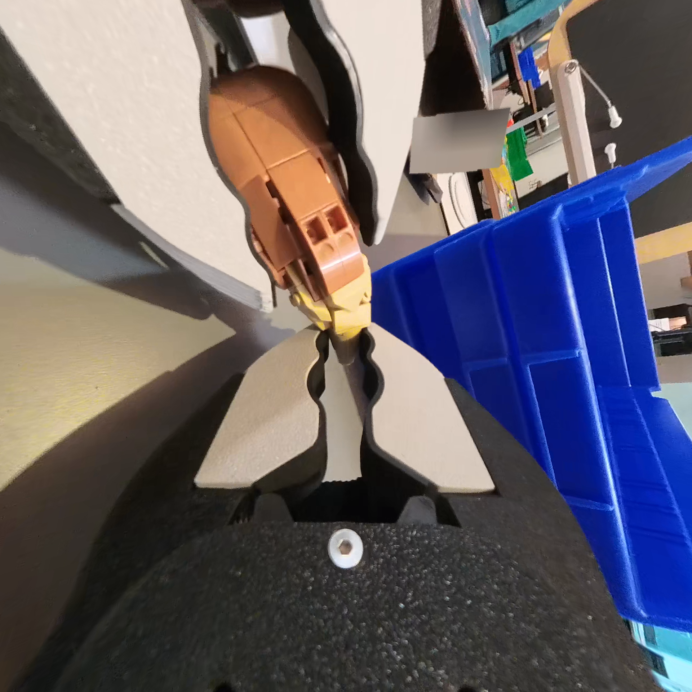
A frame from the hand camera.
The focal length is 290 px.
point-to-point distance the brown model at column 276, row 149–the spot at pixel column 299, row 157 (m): 0.007
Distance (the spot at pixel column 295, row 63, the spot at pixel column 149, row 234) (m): 0.086
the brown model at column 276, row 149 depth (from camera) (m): 0.085
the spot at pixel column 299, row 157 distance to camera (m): 0.087
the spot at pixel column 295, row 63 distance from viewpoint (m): 0.104
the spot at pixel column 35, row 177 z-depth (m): 0.098
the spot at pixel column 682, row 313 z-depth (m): 4.960
